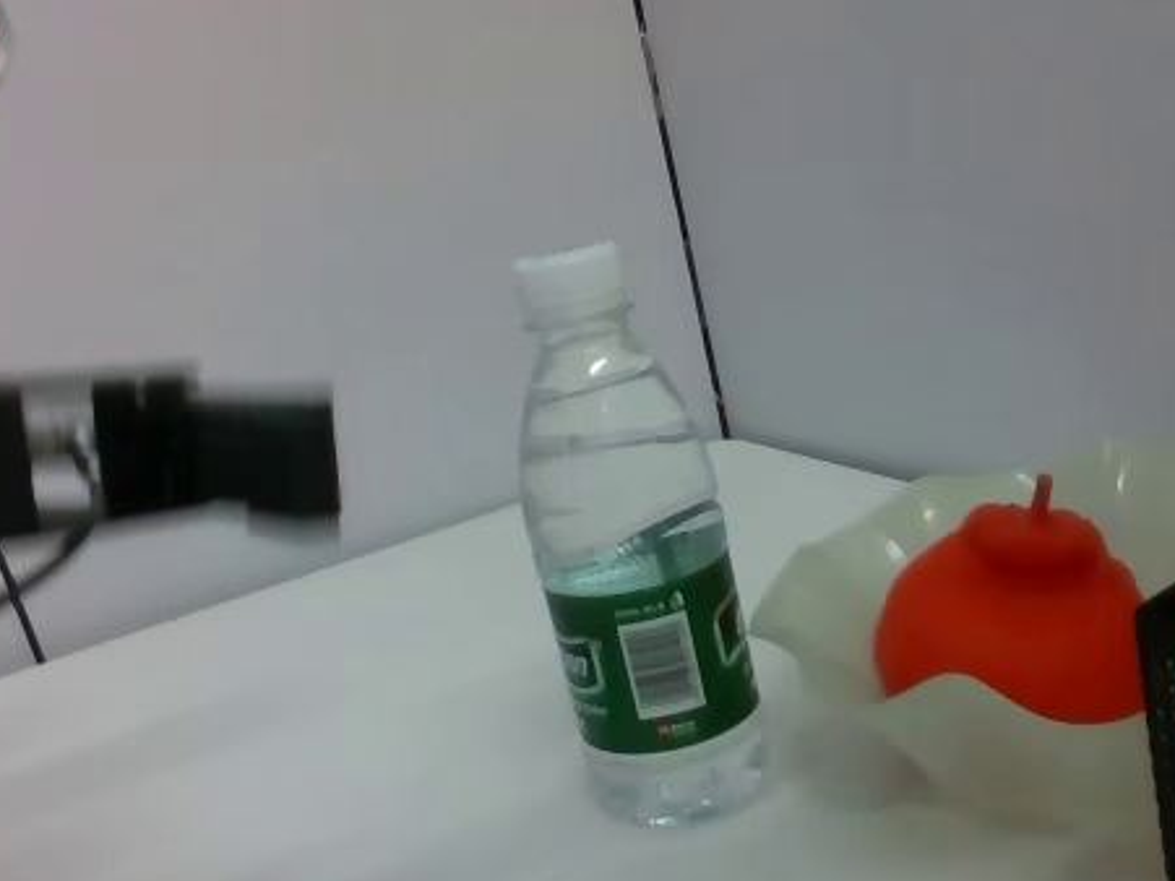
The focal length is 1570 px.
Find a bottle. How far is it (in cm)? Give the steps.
Pixel: (621, 509)
Edges: (571, 251), (685, 823)
Span in pixels = √((685 − 571)² + (823 − 251)²) = 583 px
Physical span ≈ 17.9 cm
Depth = focal length × physical span / span in pixels = 1570 × 17.9 / 583 = 48.2 cm
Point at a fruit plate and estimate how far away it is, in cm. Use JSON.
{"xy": [1173, 509], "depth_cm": 57.3}
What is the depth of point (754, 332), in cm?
89.4
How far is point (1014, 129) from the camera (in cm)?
65.2
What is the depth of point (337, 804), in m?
0.57
